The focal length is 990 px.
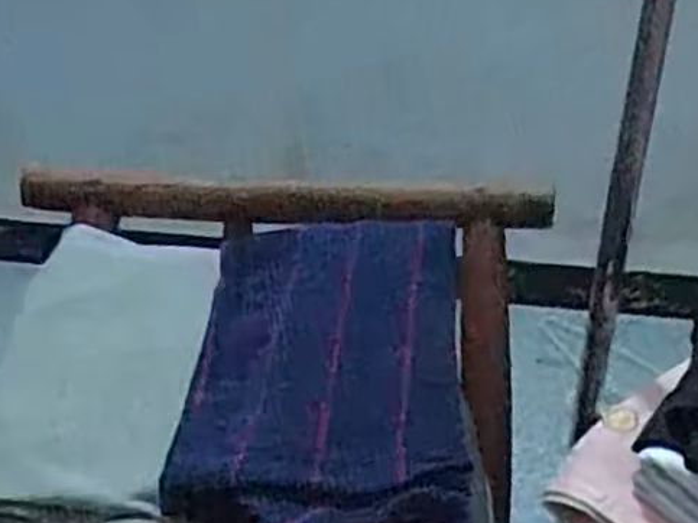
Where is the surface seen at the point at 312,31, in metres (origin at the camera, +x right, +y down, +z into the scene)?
(-0.027, -0.177, 0.753)

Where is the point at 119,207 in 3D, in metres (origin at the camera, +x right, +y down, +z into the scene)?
(-0.171, -0.041, 0.753)

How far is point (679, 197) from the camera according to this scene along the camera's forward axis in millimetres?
1628

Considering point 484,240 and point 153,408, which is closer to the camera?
point 153,408

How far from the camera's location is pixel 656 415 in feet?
2.026

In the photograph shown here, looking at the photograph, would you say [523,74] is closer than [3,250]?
Yes

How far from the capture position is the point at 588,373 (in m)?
0.744

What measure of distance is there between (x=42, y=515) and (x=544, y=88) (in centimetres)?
74.3

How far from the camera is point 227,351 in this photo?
0.586 meters

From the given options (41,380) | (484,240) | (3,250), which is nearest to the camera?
(41,380)

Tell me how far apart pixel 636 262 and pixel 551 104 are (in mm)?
606

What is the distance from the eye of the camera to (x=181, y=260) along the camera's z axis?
659 mm

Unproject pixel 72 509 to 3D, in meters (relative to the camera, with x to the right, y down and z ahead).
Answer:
(-0.136, 0.122, 0.506)

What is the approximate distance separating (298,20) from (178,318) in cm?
25.8

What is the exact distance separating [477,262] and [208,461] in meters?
0.309

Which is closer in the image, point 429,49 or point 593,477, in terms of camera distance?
point 593,477

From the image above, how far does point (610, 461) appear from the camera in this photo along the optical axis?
2.009 feet

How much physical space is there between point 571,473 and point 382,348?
0.517ft

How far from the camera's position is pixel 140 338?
583mm

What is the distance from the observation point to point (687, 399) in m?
0.612

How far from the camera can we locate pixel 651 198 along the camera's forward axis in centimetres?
157.6

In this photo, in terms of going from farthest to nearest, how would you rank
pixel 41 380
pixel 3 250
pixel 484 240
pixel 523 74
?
pixel 3 250 → pixel 523 74 → pixel 484 240 → pixel 41 380

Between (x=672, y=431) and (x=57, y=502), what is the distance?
1.159 feet
